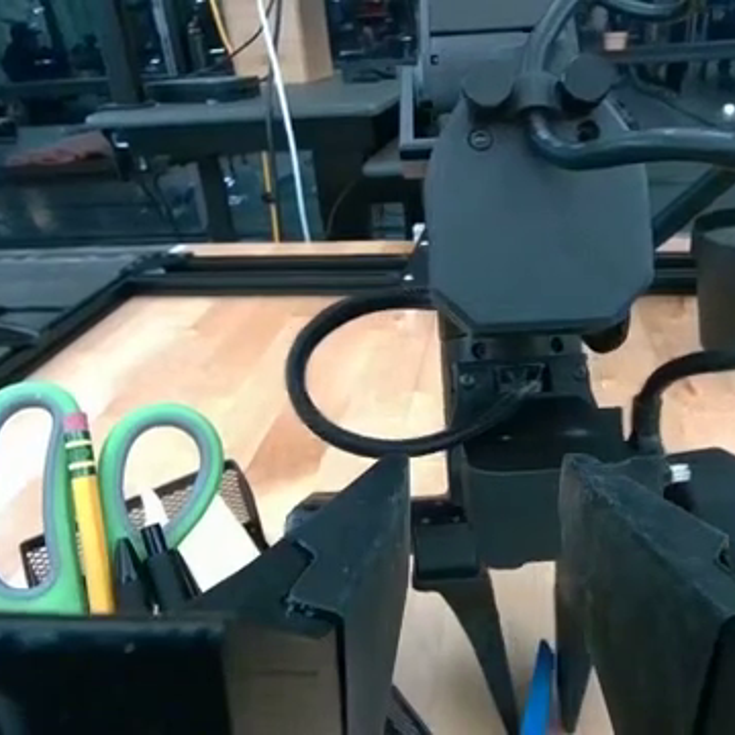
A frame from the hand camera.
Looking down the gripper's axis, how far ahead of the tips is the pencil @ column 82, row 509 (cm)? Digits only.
7.5
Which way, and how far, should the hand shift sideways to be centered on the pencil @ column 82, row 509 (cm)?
left 11.3
